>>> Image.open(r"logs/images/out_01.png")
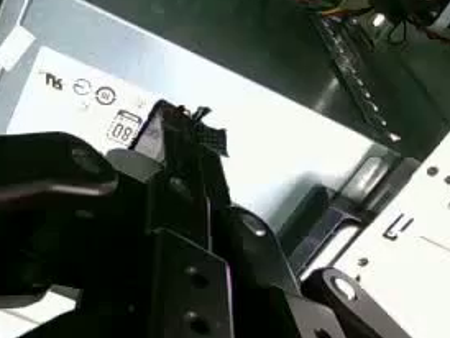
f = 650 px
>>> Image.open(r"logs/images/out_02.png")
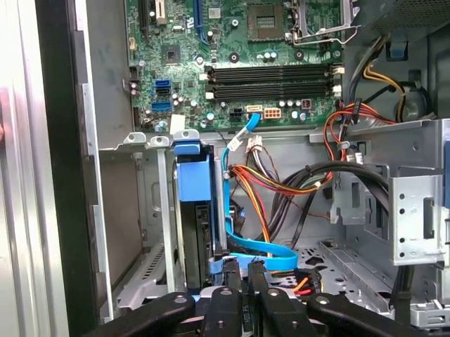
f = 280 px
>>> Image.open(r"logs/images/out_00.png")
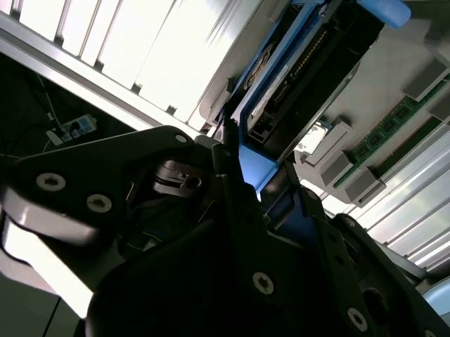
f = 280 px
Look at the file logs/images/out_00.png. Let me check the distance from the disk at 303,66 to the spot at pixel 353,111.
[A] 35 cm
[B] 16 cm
B
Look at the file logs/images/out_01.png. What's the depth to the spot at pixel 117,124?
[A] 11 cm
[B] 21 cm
B
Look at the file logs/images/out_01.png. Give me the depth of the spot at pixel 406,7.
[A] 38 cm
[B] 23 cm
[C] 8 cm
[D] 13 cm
B
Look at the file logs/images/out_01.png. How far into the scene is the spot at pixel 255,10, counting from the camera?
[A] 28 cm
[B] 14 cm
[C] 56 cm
A
